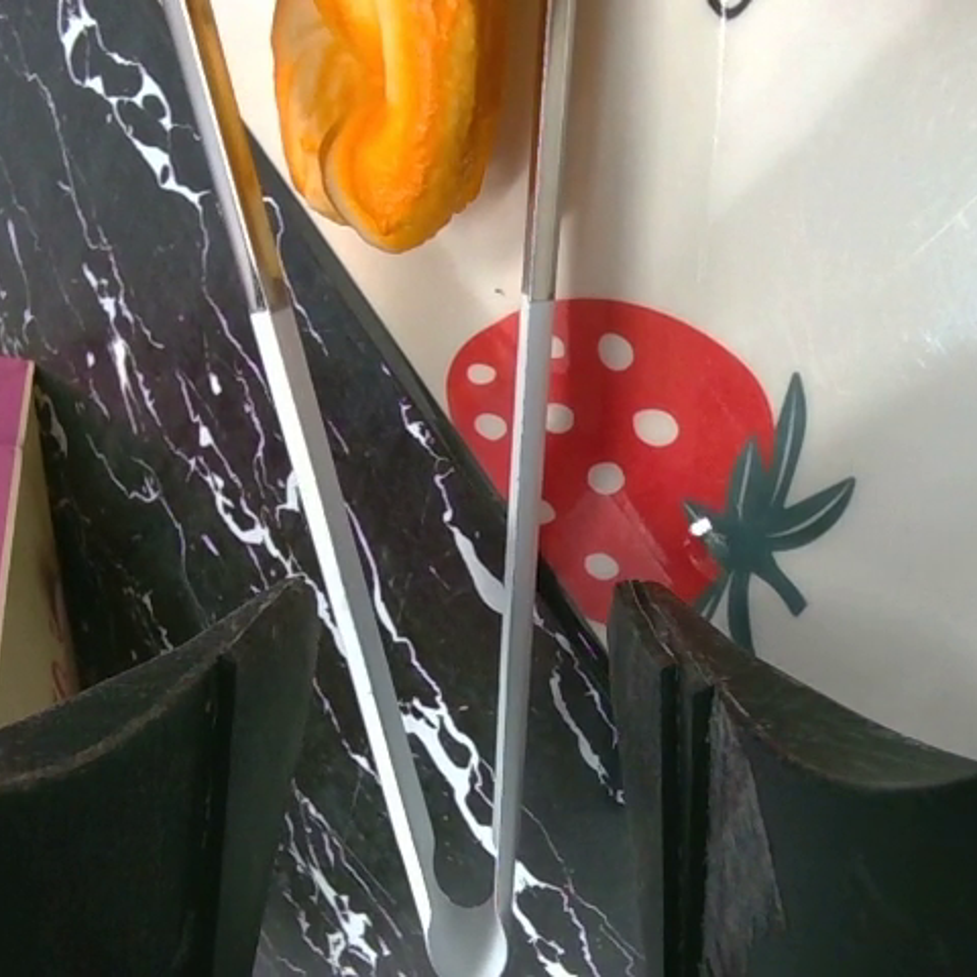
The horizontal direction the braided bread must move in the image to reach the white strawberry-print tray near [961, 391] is right.
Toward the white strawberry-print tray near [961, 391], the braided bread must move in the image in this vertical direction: down.
